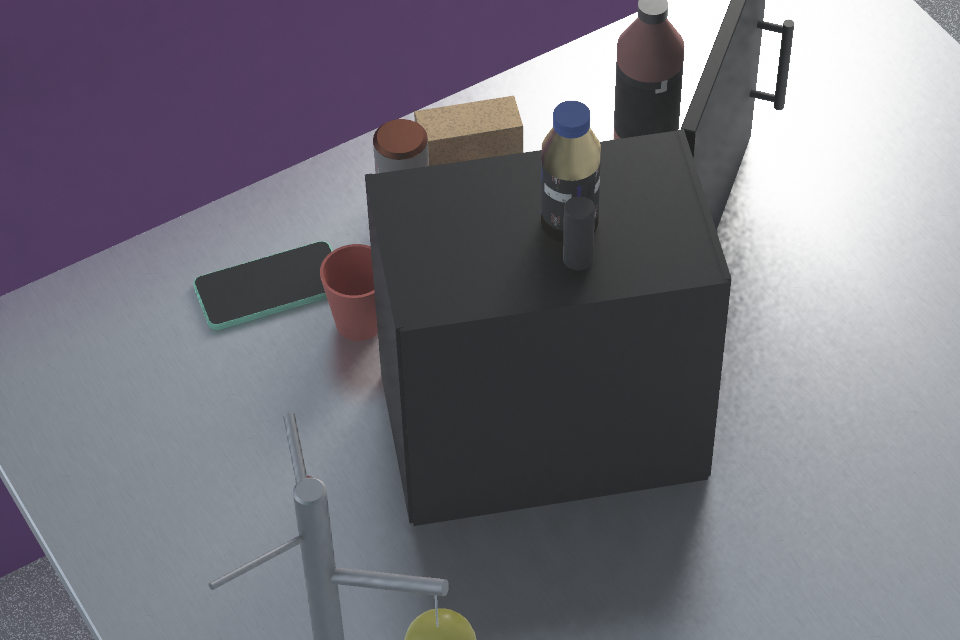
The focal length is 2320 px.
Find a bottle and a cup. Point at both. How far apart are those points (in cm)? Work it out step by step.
Bottle: pixel (648, 74), depth ~ 230.5 cm
Cup: pixel (351, 291), depth ~ 226.8 cm
Gap across the image ~ 36.4 cm
Depth gap = 230.5 - 226.8 = 3.7 cm
Total distance = sqrt(gap across the image**2 + depth gap**2) = sqrt(36.4**2 + 3.7**2) = 36.6 cm
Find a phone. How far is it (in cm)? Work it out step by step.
Position in the image: (262, 286)
Edge pixels: (201, 305), (319, 270)
Size in pixels = sqrt((319 - 201)**2 + (305 - 270)**2) = 123 px
Actual size ~ 12.1 cm
Depth = focal length * actual size / size in pixels = 2320 * 12.1 / 123 = 228.2 cm
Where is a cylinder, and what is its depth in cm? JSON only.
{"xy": [578, 233], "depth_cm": 189.7}
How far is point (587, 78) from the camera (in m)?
2.473
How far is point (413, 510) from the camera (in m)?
2.101
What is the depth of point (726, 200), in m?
2.349
